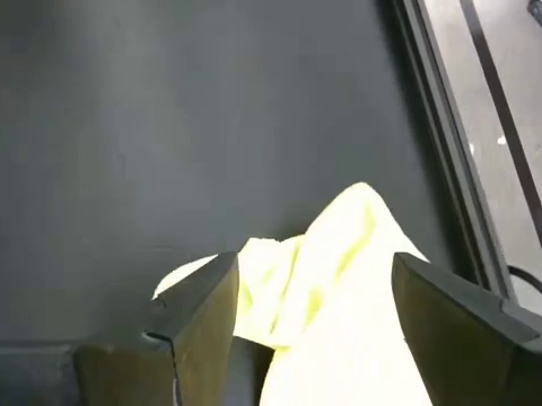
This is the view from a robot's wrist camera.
**Determine how far the end effector tips are from the yellow cloth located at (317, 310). In m, please. No need to be exact. Answer in JSON.**
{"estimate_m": 0.08}

